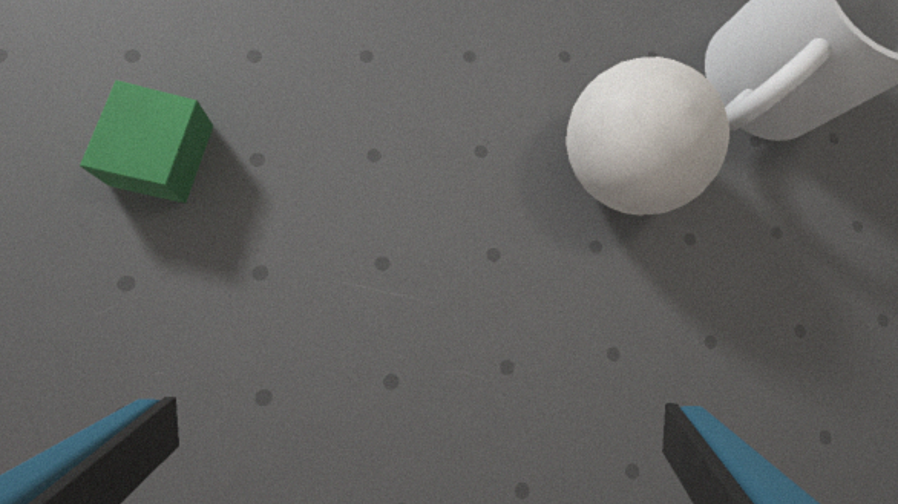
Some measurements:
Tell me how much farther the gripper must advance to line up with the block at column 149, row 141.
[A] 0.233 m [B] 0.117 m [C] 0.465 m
B
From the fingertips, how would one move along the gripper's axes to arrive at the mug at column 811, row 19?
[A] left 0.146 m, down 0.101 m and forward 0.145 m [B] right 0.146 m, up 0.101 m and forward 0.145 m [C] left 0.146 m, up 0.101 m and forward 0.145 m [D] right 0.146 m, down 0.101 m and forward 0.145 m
B
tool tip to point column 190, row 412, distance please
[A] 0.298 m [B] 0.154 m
B
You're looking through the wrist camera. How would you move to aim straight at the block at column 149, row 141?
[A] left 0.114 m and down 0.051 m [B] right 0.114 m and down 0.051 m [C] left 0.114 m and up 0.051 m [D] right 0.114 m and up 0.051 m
C
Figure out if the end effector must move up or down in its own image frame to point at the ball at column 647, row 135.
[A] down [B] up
B
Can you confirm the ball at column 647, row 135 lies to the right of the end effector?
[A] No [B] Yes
B
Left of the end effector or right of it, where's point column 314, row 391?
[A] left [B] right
A
